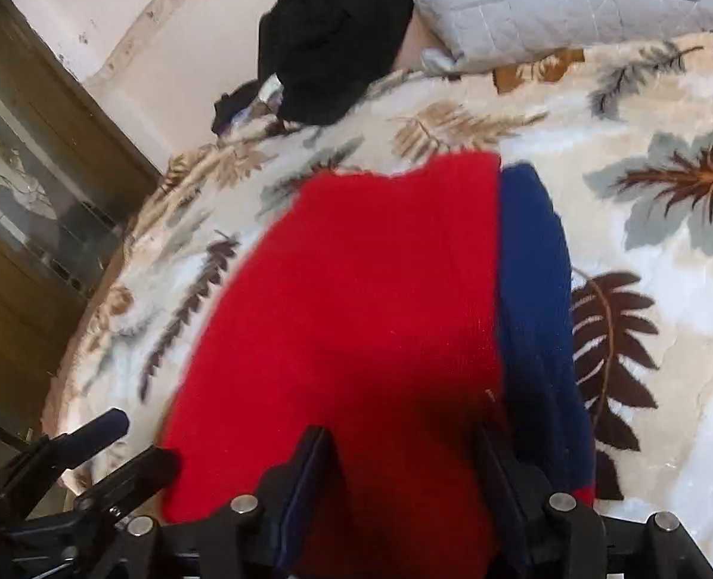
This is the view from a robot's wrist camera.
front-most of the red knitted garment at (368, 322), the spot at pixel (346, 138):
the red knitted garment at (368, 322)
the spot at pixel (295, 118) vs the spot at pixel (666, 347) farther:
the spot at pixel (295, 118)
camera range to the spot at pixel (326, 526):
10.0 centimeters
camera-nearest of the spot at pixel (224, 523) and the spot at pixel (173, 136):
the spot at pixel (224, 523)
